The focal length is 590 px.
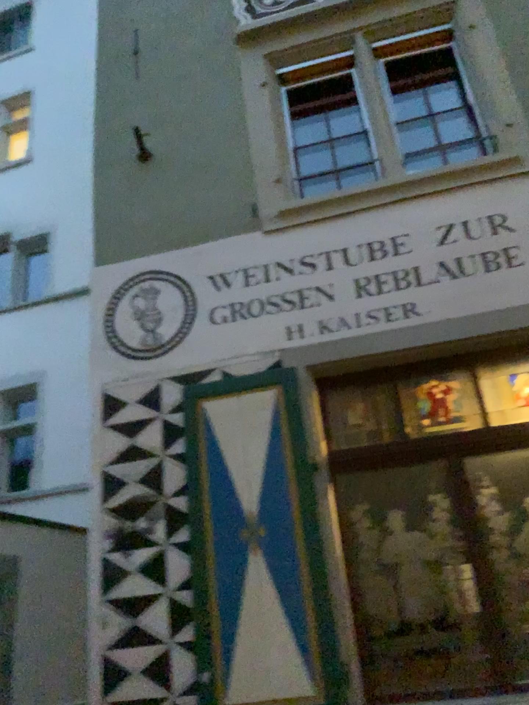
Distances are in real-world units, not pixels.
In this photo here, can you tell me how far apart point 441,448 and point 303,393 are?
2.91 ft

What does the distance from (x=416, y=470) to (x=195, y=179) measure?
2.70 m

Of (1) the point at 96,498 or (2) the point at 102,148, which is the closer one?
(1) the point at 96,498

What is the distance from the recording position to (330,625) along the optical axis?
3.09 m

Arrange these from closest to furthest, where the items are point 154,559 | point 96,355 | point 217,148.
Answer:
point 154,559 < point 96,355 < point 217,148

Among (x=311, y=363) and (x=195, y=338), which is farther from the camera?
(x=195, y=338)

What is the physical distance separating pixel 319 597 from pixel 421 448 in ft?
3.49

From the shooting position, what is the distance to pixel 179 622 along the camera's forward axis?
3.36 metres

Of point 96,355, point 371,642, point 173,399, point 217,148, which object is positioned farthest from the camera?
point 217,148

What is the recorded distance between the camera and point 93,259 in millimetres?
4562

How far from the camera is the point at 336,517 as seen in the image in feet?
11.1

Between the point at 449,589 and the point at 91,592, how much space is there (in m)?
2.11

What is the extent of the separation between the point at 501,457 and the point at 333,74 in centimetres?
320

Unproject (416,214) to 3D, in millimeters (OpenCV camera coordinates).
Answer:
(1023, -873, 3963)

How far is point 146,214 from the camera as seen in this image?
15.0 ft

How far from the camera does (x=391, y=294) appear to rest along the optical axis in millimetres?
3793

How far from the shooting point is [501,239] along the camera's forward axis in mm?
3721

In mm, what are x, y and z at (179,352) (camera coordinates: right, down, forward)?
(-573, 50, 4027)

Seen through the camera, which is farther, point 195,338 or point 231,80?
point 231,80

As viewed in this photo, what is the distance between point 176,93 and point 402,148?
194 cm

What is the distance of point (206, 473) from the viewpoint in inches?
140

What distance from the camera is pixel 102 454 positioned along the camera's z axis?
3867 millimetres

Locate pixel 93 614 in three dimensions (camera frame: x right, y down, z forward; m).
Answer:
(-1.02, 1.61, 3.55)
